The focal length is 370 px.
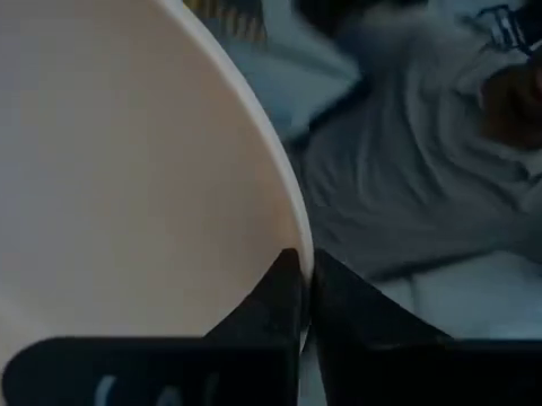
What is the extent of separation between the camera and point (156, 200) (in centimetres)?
12.6

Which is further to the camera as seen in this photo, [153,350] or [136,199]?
[136,199]

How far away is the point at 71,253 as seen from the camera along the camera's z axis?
0.14 m

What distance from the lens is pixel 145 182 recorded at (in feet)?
0.41

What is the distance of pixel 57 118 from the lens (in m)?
0.12

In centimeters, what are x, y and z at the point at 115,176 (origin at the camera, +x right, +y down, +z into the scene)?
(-5.4, -0.9, 12.7)

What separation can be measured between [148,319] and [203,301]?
0.03 metres

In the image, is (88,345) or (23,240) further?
(23,240)

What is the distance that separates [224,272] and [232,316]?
0.06m

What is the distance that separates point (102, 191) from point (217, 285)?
0.05 m

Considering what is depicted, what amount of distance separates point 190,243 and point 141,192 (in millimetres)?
24

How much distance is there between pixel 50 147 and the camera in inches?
5.02

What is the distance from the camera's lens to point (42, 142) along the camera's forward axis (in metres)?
0.13

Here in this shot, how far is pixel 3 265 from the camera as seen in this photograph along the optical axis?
0.15 m

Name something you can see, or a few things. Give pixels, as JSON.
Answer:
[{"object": "grey shirt", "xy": [420, 169]}]

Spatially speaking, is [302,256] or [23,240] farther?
[23,240]

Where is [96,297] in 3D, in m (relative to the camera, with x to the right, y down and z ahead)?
(-0.068, 0.037, 0.143)

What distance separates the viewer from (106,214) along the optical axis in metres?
0.13
